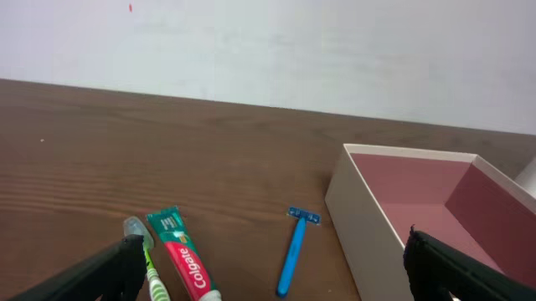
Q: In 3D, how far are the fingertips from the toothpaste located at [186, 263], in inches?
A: 7.0 in.
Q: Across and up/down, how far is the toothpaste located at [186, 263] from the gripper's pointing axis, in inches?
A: Left: 2.9 in, then down: 4.9 in.
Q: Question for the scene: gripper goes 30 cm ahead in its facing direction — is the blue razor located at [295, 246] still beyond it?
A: No.
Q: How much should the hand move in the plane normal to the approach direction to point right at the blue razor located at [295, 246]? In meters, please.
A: Right: 0.026 m, then down: 0.143 m.
